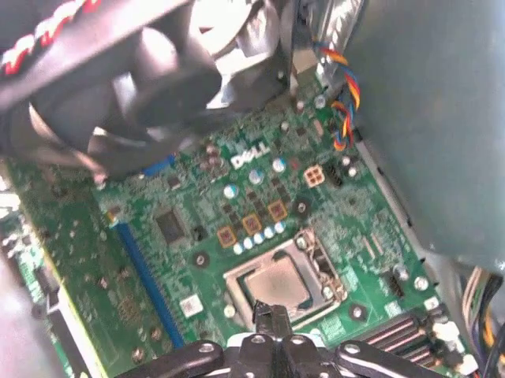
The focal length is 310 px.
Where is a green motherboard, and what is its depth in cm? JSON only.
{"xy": [263, 214], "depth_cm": 20.5}
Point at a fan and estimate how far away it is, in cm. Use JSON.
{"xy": [130, 86], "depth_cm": 9.8}
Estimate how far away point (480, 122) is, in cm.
10.1
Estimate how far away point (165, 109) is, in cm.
11.2
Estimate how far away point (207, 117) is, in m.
0.157
